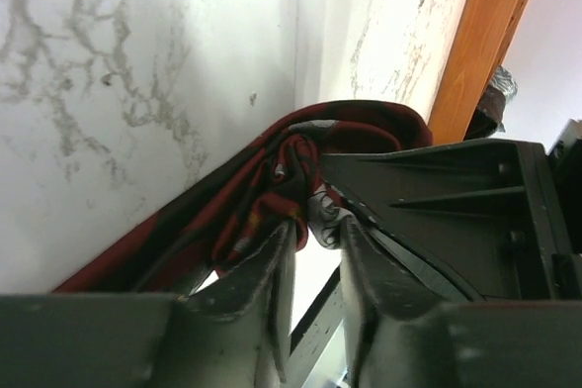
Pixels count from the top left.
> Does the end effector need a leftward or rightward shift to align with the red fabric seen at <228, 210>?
I'd say left.
